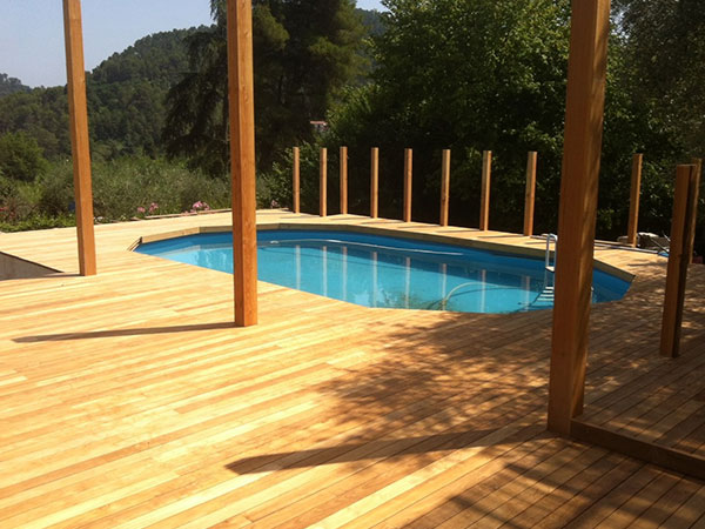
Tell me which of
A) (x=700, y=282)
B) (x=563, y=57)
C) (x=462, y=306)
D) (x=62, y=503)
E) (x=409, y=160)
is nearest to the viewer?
(x=62, y=503)

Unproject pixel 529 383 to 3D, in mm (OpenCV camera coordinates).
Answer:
(967, 652, 3818)

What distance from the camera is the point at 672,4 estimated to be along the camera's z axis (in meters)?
9.55

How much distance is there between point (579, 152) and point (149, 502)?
2.22 m

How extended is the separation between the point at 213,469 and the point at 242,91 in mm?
2765

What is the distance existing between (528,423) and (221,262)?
724cm

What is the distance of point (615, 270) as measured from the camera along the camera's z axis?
7.60 meters

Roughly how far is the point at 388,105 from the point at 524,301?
11.1 m

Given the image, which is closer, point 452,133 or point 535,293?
point 535,293

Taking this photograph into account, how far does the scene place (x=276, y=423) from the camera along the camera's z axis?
10.9 feet

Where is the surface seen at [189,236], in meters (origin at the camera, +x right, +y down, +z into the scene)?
(-2.52, -0.43, 10.82)

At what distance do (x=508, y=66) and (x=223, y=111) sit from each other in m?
11.9

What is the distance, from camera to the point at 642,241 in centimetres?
895

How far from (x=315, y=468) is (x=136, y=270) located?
4880mm

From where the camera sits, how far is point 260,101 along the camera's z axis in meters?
23.7

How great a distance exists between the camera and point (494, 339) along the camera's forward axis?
4.66 meters

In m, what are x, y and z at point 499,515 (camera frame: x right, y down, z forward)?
(0.52, 0.89, 2.48)

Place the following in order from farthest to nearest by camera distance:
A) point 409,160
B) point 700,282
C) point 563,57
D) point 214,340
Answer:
point 563,57 > point 409,160 > point 700,282 > point 214,340

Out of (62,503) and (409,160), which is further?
(409,160)

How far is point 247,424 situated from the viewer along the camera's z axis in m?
3.30

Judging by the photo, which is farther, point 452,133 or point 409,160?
point 452,133

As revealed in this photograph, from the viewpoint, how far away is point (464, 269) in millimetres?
9148

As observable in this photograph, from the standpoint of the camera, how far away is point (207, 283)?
661cm
